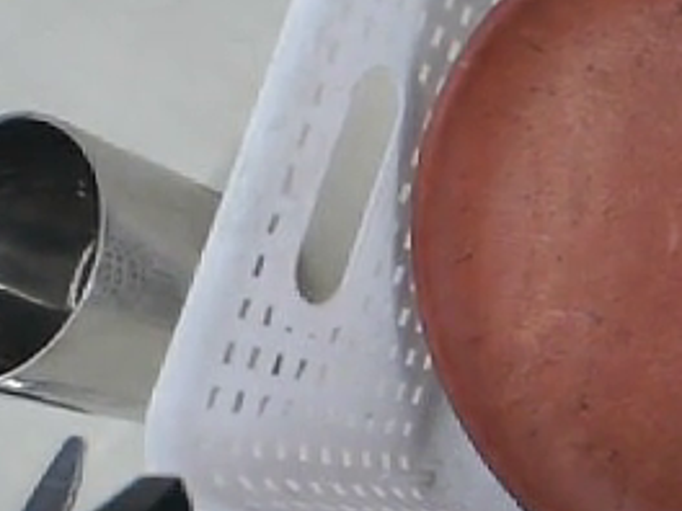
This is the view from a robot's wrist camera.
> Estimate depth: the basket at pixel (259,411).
26.9 cm
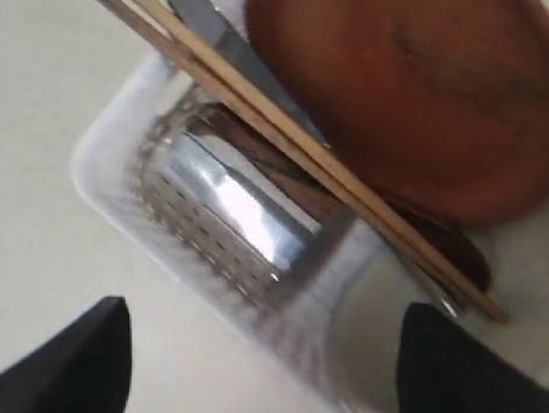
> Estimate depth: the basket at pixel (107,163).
32.3 cm
